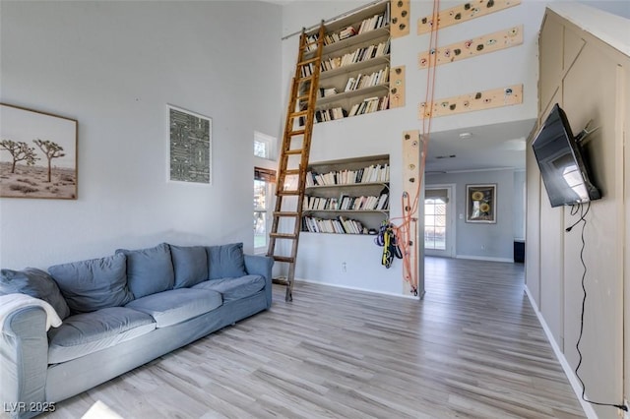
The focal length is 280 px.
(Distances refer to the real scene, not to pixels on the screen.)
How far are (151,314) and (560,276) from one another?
10.8 ft

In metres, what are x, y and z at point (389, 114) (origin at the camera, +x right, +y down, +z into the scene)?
(1.08, -1.38, 4.05)

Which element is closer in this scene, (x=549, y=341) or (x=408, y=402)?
(x=408, y=402)

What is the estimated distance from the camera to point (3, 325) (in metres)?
1.52

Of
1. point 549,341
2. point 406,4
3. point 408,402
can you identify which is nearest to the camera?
point 408,402

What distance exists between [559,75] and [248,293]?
11.3 ft

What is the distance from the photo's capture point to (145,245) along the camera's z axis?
3.04 m

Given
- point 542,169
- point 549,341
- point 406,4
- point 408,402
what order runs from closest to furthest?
point 408,402 → point 542,169 → point 549,341 → point 406,4

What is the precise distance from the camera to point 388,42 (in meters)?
4.09

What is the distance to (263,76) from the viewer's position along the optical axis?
465 centimetres

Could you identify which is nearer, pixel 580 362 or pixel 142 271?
pixel 580 362

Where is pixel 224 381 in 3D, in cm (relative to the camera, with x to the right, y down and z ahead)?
(-64, 123, 200)

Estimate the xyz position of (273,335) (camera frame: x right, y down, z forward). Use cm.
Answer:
(-41, 123, 271)

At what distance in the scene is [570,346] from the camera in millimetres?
2018

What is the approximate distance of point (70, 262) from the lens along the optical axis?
2.46 meters

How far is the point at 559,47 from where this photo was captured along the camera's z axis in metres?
2.26

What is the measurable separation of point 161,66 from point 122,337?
2.86 metres

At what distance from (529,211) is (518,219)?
12.5ft

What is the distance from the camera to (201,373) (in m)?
2.09

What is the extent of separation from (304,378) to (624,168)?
2189mm

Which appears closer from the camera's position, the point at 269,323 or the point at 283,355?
the point at 283,355

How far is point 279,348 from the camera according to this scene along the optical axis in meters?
2.46

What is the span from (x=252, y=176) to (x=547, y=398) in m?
4.02
